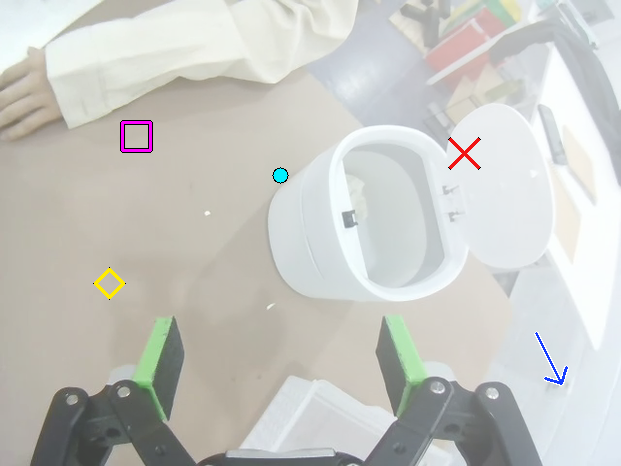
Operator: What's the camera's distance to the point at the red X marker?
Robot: 254 mm.
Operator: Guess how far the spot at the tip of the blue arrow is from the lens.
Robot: 1162 mm.
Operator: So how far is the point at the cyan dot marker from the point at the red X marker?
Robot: 187 mm.
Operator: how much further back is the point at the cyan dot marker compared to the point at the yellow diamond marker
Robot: 85 mm.
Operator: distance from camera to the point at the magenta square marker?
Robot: 303 mm.
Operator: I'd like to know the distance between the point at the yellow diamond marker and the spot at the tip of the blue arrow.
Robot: 1646 mm.
